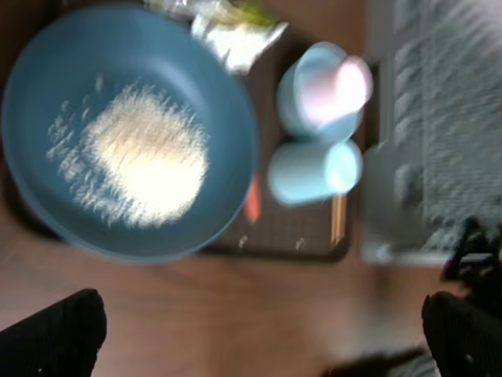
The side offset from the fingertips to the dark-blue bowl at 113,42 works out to 12.8 cm to the left.
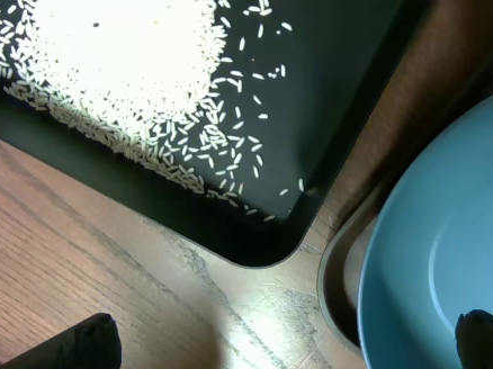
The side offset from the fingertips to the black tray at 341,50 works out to 2.9 cm to the right.
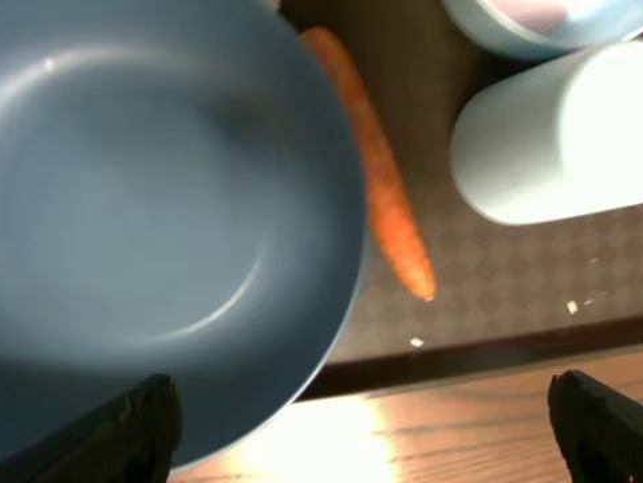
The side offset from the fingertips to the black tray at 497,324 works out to 7.3 cm to the right.
